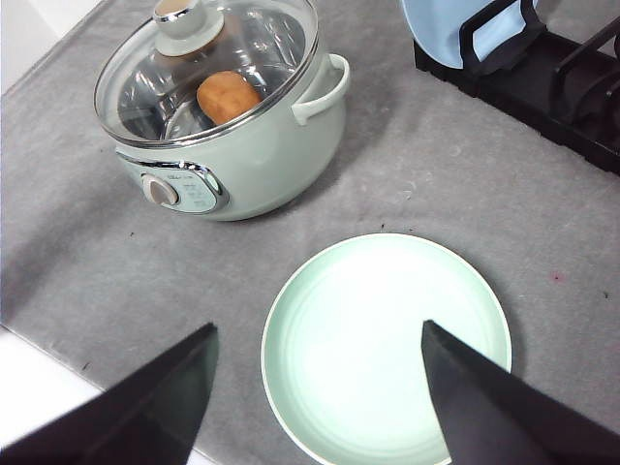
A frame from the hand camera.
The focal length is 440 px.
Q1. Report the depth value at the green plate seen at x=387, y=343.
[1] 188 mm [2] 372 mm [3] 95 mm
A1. 2

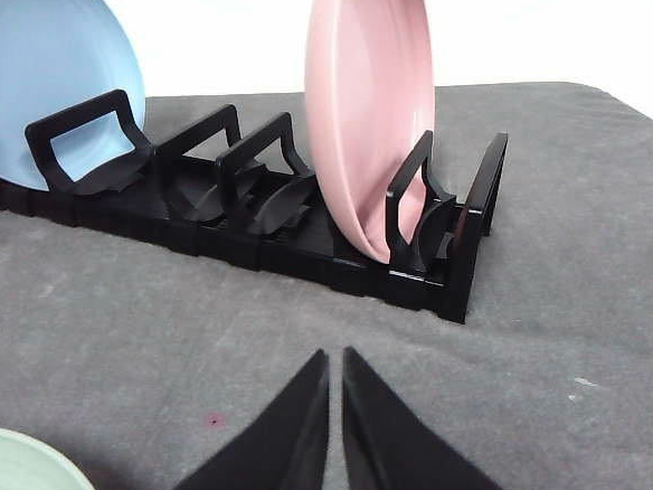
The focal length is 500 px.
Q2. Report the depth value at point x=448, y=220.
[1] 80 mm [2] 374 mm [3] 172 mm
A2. 2

